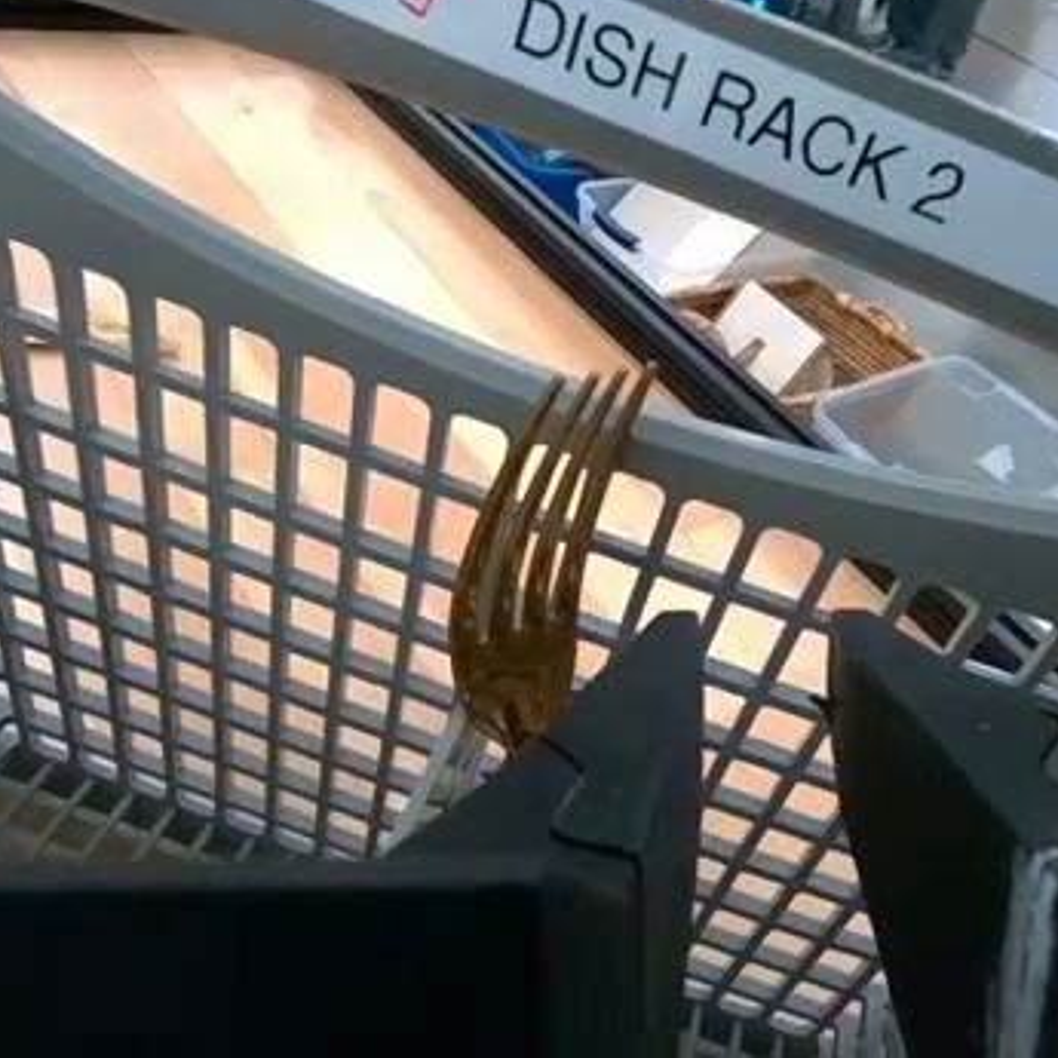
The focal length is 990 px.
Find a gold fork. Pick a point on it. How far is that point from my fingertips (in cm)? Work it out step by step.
Where the fingertips would meet: at (765, 670), depth ≈ 10.9 cm
Gold fork: at (519, 581), depth ≈ 14.0 cm
Ahead = object depth − fingertip depth = 14.0 − 10.9 = 3.1 cm
Right of the fingertips ≈ -3.2 cm
Down from the fingertips ≈ -0.7 cm
Distance = √(ahead² + right² + down²) = √(3.1² + (-3.2)² + (-0.7)²) = 4.5 cm
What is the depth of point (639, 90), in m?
0.107
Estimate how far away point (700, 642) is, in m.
0.097
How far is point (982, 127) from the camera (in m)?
0.103
